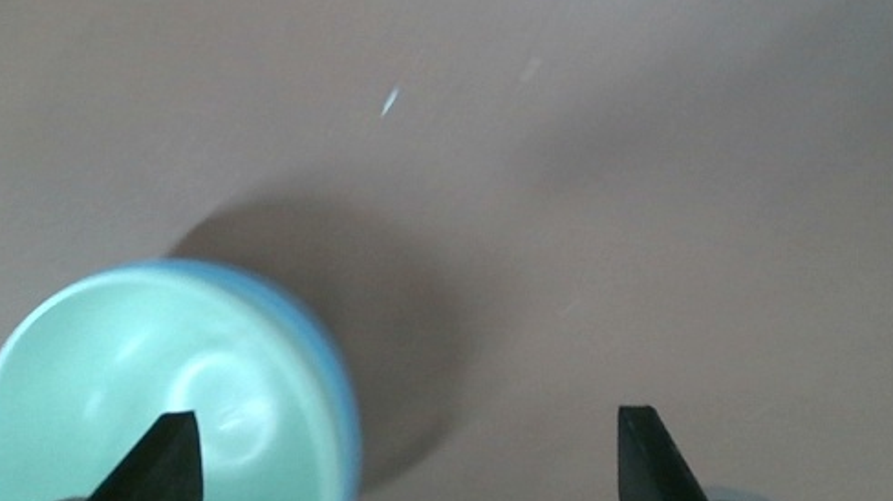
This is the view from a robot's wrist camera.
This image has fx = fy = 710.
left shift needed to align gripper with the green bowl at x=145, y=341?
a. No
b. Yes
b
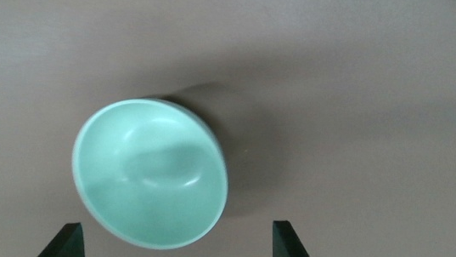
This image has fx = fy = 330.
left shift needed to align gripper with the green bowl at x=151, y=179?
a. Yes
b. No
a
